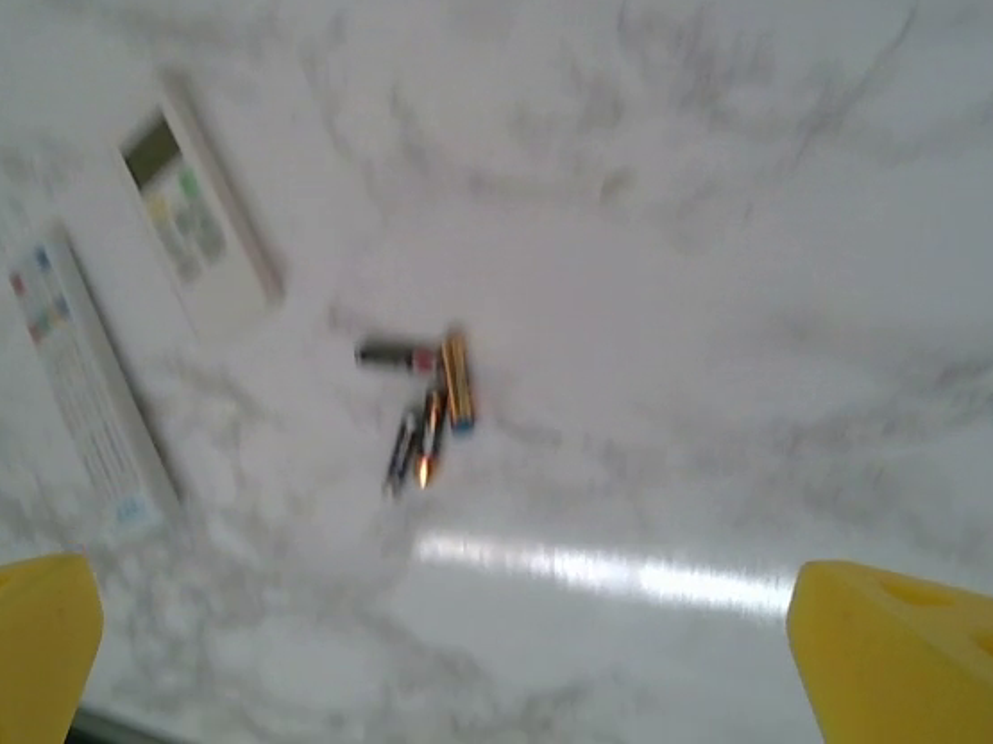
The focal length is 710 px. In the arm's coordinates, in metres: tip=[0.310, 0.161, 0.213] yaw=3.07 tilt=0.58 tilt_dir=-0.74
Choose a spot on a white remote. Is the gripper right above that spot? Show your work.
White remote: pixel (65, 324)
Going straight down, the gripper lands at: (683, 376)
Offset right in the picture: about -0.337 m
Offset up in the picture: about 0.009 m
Picture right, in the arm's axes = (cos(yaw), sin(yaw)) = (cos(3.07), sin(3.07)) = (-0.997, 0.072)
Picture up, in the arm's axes = (-sin(yaw), cos(yaw)) = (-0.072, -0.997)
Move = offset right * picture right + offset up * picture up = -0.337 * (-0.997, 0.072) + 0.009 * (-0.072, -0.997) = (0.335, -0.033) m
Goal = tip + move = (0.310, 0.161) + (0.335, -0.033) = (0.645, 0.128) m
Length of the move = sqrt(0.335^2 + (-0.033)^2) = 0.337 m
Lined up (within 0.02 m)? 0.337 >= 0.02, so no
